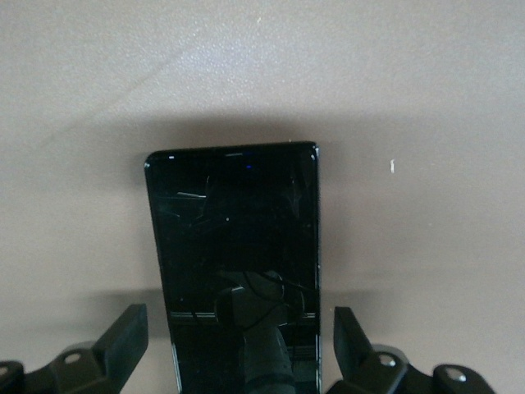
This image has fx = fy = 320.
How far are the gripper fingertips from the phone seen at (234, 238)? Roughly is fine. Right now, the phone seen at (234, 238) is 5 centimeters from the gripper tips.
